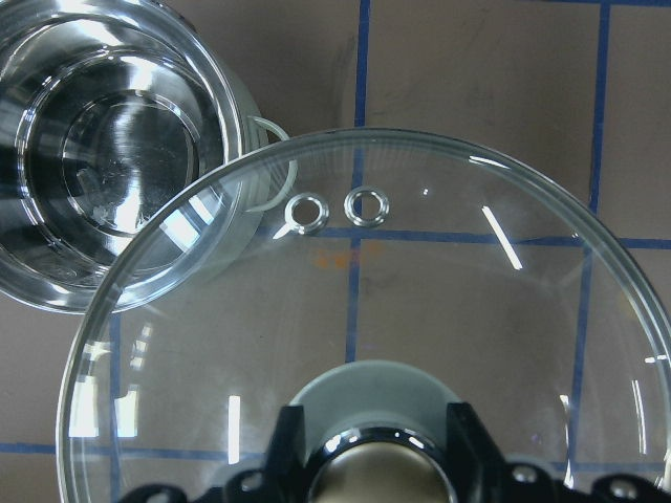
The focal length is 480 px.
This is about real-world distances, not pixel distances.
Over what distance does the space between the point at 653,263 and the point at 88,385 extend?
514mm

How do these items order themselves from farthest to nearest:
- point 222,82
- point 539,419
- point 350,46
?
1. point 539,419
2. point 350,46
3. point 222,82

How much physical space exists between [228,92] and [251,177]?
0.575 feet

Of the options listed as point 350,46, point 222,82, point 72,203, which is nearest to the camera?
point 222,82

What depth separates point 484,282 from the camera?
495 mm

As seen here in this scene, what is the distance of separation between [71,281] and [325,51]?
0.308 m

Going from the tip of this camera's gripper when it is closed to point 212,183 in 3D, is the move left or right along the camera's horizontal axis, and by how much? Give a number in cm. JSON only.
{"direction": "left", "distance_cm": 6.3}

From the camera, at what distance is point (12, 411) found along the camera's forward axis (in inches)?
19.80

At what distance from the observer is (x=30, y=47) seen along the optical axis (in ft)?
1.234

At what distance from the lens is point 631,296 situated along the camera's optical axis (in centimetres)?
18.1

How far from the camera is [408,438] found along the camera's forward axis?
131 millimetres

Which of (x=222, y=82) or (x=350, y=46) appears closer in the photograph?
(x=222, y=82)

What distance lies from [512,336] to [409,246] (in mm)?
130

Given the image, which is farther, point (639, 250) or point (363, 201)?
point (639, 250)

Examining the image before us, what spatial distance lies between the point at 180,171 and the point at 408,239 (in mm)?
213

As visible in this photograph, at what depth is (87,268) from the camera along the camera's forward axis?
0.416 meters

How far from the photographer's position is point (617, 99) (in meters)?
0.476

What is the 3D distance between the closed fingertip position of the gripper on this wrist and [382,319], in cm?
31.0

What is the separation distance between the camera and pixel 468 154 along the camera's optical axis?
7.30 inches

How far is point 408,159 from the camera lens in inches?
7.55

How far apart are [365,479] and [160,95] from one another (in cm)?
39.5

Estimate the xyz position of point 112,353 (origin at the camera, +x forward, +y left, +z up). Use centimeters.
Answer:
(19.6, 9.3, -4.3)

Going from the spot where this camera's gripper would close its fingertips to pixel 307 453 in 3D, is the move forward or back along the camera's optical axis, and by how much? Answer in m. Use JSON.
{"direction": "back", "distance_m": 0.021}

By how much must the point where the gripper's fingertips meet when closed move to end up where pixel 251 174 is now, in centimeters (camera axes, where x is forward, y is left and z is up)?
(3.5, 4.7, 9.0)

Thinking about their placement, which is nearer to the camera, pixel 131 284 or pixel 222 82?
pixel 131 284

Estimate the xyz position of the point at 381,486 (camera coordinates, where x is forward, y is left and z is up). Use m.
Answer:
(0.125, -0.010, -0.062)

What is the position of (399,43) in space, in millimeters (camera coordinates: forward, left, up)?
(473, -57, 200)
